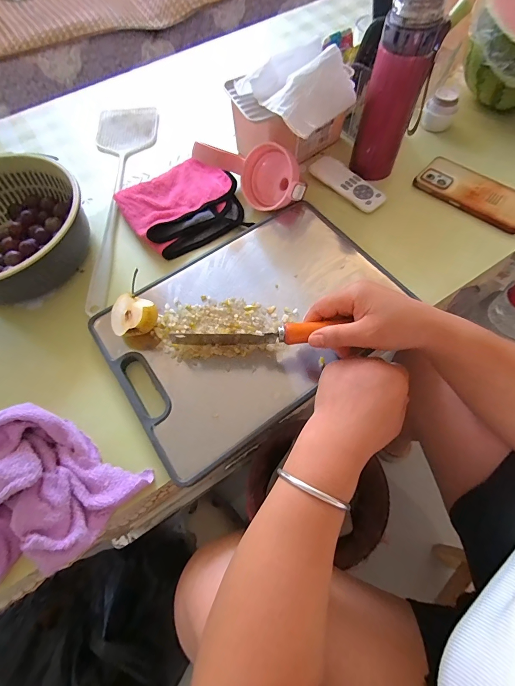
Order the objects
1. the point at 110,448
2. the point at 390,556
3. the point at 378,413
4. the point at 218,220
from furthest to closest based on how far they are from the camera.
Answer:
the point at 390,556 → the point at 218,220 → the point at 110,448 → the point at 378,413

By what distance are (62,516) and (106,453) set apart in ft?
0.215

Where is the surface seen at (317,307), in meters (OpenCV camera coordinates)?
(0.062, -0.036, 0.335)

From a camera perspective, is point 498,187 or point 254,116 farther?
point 498,187

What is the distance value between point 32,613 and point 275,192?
760 millimetres

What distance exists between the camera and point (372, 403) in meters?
0.281

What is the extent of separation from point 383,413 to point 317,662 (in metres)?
0.186

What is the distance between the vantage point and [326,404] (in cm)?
29.7

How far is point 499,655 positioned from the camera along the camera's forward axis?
209mm

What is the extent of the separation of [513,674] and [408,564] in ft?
2.259

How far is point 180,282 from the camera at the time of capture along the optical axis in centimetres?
43.5

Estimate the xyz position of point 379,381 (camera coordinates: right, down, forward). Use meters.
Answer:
(0.109, 0.034, 0.290)

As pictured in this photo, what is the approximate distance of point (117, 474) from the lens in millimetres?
340

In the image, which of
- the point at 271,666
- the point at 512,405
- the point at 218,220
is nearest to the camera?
the point at 271,666

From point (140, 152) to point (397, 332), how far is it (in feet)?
1.782

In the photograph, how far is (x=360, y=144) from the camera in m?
0.481

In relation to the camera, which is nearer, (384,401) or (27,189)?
(384,401)

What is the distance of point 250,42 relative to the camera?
2.373ft

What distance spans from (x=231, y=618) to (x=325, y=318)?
262mm

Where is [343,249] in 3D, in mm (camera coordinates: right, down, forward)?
(117, -126, 439)

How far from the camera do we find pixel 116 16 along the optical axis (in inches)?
37.13

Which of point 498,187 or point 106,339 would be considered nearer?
point 106,339

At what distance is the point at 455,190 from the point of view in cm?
48.7
